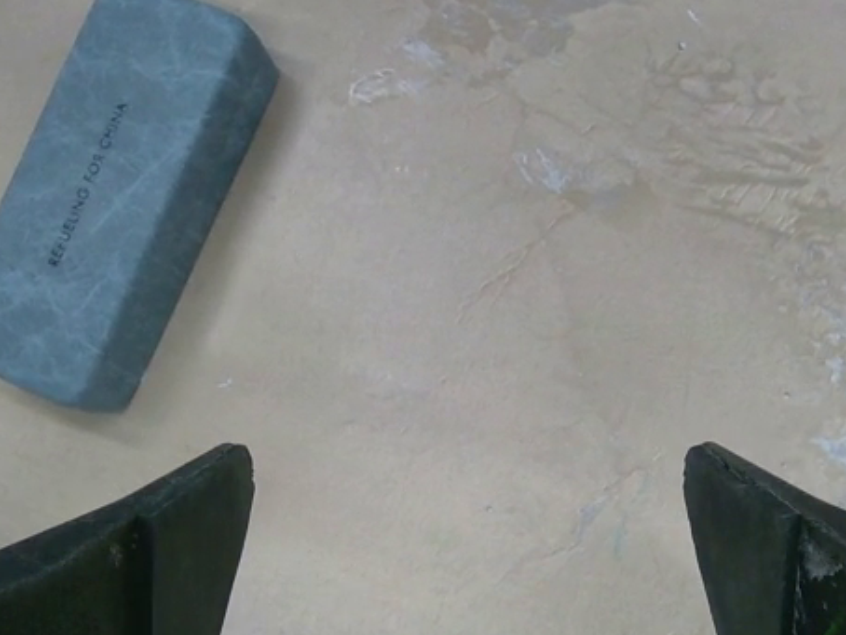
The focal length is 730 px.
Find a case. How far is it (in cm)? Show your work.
Location: (109, 196)
Edge pixels: (25, 388), (203, 3)
Span in pixels = √((203 − 25)² + (388 − 3)²) = 424 px
True span ≈ 15.8 cm
Distance = focal length × true span / span in pixels = 730 × 15.8 / 424 = 27.2 cm
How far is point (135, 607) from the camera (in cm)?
9.9
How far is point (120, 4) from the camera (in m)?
0.277
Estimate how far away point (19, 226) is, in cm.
27.4
